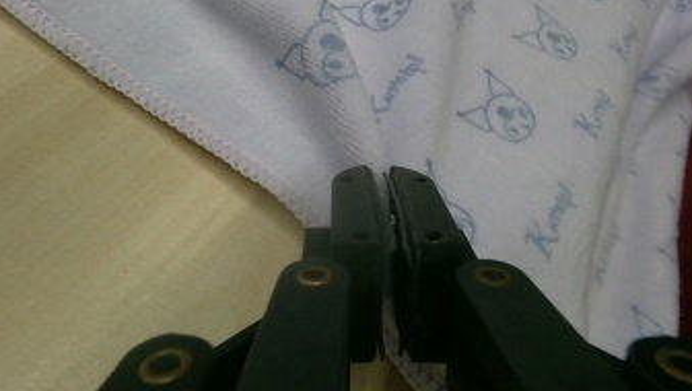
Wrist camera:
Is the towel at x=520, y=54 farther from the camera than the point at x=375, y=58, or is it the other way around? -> towel at x=520, y=54
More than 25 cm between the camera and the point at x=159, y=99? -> No.
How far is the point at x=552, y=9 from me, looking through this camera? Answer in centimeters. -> 18.3
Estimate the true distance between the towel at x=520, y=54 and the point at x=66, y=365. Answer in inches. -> 6.9
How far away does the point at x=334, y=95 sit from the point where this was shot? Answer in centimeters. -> 11.8
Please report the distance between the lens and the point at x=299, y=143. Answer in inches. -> 4.7
